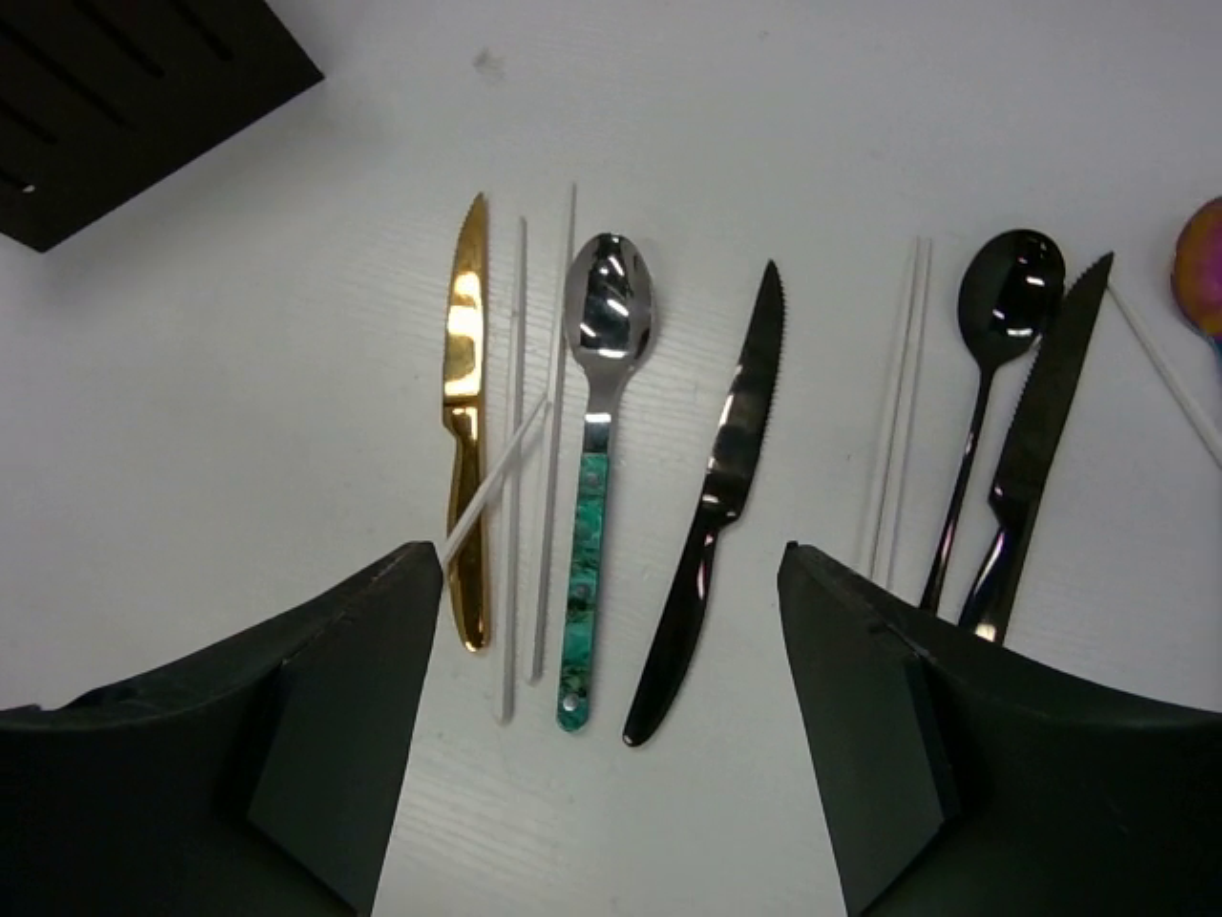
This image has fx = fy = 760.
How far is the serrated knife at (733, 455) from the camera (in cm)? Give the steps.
True span ≈ 19.8 cm
Opposite edges: (646, 740), (784, 293)
Span in pixels = sqrt((784 - 646)^2 + (740 - 293)^2) = 468 px
Depth = focal length * true span / span in pixels = 760 * 19.8 / 468 = 32.2 cm
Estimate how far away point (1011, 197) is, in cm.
32.4
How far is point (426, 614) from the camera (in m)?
0.142
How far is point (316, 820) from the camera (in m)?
0.089
